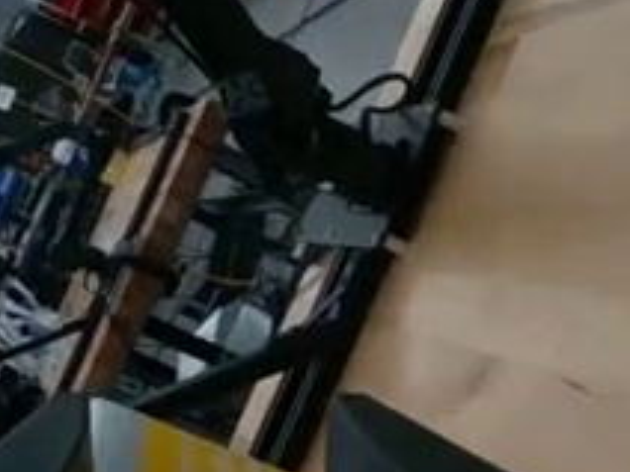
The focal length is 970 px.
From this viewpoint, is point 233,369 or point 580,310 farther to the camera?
point 233,369

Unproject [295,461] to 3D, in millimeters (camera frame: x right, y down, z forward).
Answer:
(-18, 180, 775)

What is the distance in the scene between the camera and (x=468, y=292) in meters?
0.66

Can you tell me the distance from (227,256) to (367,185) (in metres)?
2.76

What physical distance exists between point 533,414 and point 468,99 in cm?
32.6

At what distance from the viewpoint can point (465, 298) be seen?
2.163ft

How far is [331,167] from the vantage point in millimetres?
787

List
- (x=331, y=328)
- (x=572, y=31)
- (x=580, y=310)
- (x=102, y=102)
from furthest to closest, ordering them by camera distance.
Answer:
(x=102, y=102) → (x=331, y=328) → (x=572, y=31) → (x=580, y=310)

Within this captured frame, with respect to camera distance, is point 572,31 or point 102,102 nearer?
point 572,31

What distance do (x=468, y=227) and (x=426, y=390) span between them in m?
0.12

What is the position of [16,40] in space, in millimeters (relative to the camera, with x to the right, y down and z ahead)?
(-1681, -1110, 5276)

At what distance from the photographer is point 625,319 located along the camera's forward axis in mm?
505

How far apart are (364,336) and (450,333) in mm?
129

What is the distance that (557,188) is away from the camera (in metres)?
0.62

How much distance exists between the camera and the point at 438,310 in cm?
68.7

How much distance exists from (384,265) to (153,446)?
35.0cm

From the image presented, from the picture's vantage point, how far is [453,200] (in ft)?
2.42

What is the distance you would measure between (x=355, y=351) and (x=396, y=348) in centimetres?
6.8

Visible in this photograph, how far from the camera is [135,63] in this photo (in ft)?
17.94

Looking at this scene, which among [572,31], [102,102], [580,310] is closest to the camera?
[580,310]

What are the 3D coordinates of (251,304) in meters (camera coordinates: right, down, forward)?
(-0.229, 0.234, 3.332)

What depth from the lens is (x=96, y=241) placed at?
250.4cm
